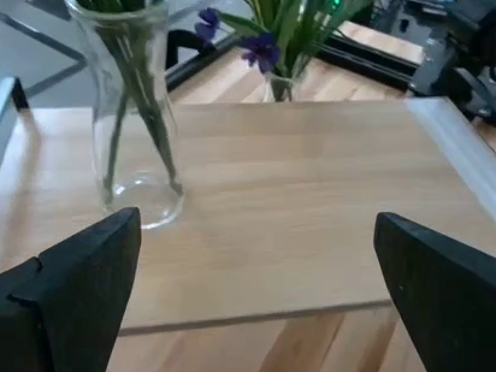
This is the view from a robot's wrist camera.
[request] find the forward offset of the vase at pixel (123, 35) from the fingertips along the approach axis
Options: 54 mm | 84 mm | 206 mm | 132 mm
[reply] 84 mm
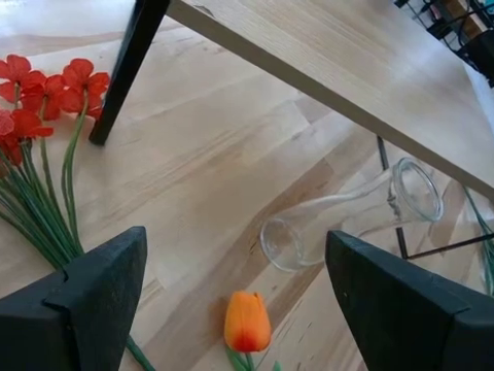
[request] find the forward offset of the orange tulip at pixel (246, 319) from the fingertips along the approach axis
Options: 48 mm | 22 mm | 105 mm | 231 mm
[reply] 105 mm
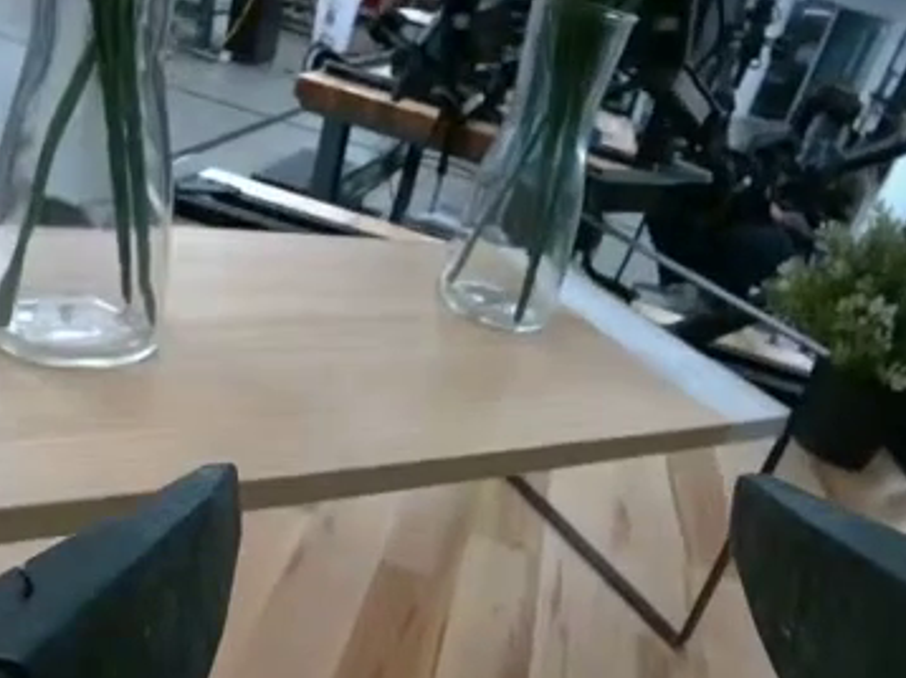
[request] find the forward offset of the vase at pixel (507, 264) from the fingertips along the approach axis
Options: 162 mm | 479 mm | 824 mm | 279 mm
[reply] 279 mm
